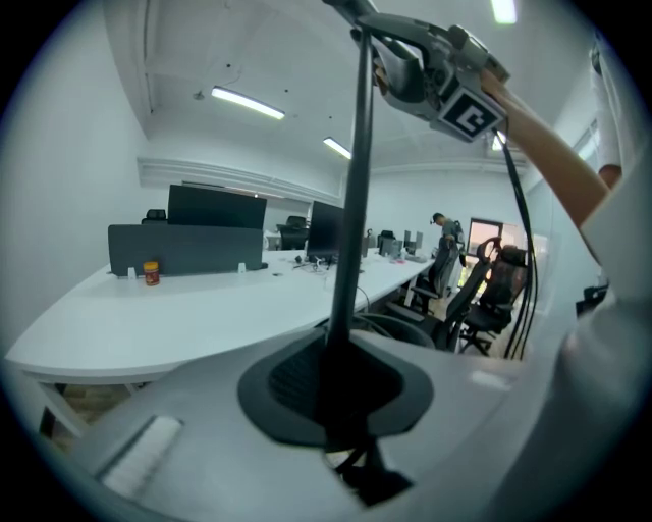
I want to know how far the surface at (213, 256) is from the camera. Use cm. Roughly 72.0 cm from the viewpoint.
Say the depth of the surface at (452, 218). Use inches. It's about 113.6 in away.
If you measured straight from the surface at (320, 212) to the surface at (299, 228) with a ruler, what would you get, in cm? The distance is about 167.3 cm.
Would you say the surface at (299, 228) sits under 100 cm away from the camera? No
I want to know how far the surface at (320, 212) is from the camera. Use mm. It's 998 mm away.
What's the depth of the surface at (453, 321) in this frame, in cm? About 66.4 cm.
